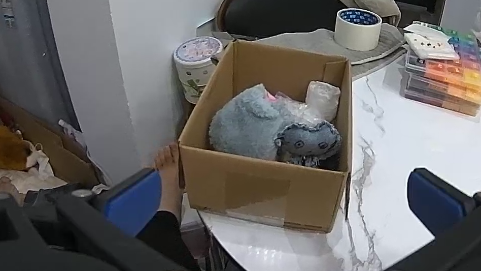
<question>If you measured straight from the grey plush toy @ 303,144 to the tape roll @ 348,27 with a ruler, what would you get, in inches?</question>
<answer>13.6in</answer>
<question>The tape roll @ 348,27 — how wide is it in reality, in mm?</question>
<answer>83mm</answer>
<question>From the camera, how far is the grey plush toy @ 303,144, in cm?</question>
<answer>36.7cm</answer>
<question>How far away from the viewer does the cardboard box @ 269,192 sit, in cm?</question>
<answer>32.6cm</answer>
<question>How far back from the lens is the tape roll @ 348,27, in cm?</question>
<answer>66.0cm</answer>
